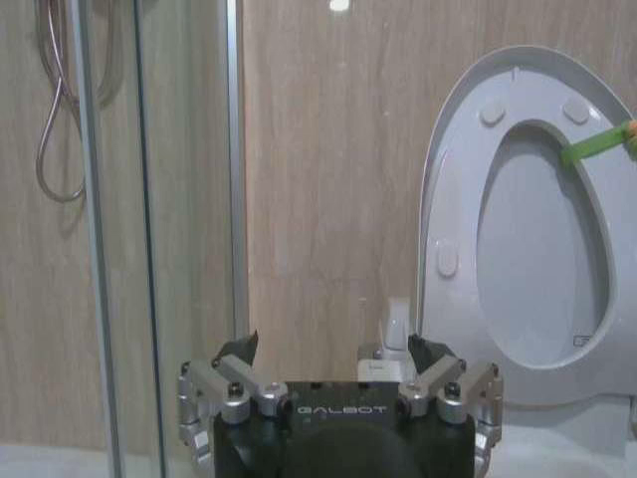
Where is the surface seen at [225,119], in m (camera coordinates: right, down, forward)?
(-0.255, -0.244, 0.853)

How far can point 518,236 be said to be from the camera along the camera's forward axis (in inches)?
22.92

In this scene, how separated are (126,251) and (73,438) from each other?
2.755 ft

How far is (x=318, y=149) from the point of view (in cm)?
87.5

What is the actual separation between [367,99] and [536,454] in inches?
26.58

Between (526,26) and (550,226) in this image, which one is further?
(526,26)

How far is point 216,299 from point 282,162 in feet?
1.058

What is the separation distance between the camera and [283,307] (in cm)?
93.3

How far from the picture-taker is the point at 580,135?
1.751ft

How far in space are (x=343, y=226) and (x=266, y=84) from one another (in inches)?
13.95

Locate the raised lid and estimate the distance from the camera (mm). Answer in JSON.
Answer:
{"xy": [542, 259], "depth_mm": 578}

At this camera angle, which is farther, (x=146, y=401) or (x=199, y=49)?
(x=199, y=49)

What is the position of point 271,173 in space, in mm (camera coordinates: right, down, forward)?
(-141, -142, 896)

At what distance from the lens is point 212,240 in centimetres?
80.2

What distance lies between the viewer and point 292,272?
0.920 meters

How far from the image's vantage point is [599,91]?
1.800ft

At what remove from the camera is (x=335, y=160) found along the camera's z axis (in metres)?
0.874

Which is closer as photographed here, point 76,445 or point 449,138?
point 449,138
